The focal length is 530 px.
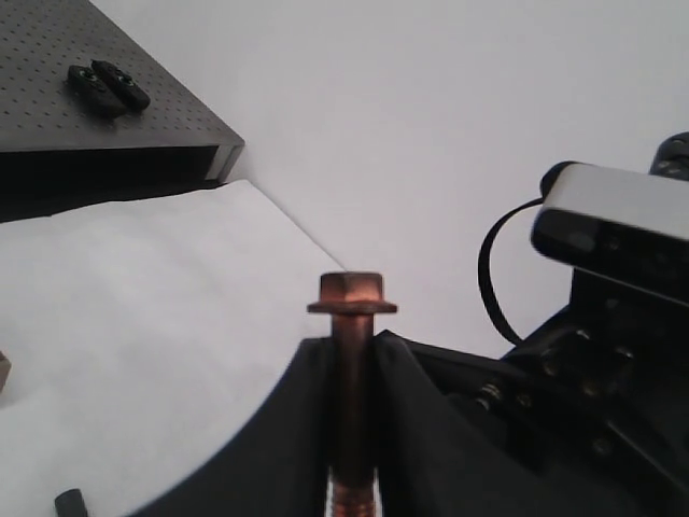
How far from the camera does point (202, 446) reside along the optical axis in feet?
1.611

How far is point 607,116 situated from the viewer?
0.658 metres

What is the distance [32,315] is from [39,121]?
257 millimetres

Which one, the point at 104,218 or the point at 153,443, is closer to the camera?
the point at 153,443

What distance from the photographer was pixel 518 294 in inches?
30.05

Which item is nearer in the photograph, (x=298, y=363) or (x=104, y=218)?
(x=298, y=363)

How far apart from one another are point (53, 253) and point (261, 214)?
35.4 cm

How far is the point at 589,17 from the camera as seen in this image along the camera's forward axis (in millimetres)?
644

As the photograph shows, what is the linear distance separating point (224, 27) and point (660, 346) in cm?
86.2

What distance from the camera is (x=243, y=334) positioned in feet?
2.083

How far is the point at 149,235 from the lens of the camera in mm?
676

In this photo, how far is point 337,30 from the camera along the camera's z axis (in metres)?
0.796

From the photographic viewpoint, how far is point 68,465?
1.355 ft

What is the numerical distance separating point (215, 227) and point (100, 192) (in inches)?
6.19

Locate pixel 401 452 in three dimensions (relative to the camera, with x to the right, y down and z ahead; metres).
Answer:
(0.008, 0.031, 0.076)

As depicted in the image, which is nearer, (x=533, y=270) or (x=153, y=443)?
(x=153, y=443)

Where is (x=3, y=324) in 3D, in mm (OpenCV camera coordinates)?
(-300, 78, 471)

